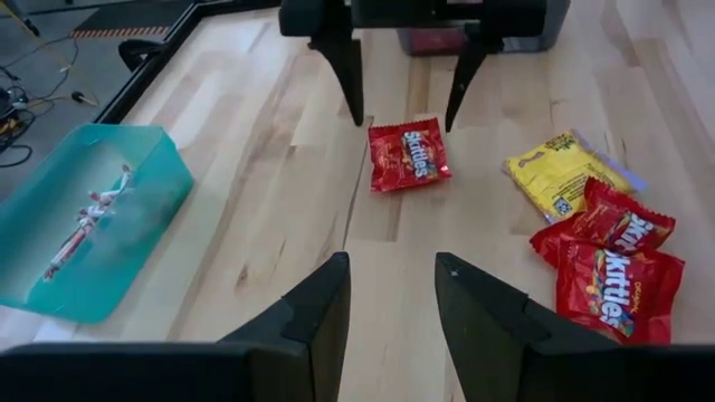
Query: To avoid crossing, the arm entering from the image's right edge should take which object, the yellow candy packet @ (552, 169) or the red packet @ (408, 155)?
Result: the yellow candy packet
Query: Suppose wrapping paper unrolled sideways across the frame reached the yellow candy packet @ (552, 169) first and the red packet @ (408, 155) second. Which edge, right or left, did it start at?
Result: right
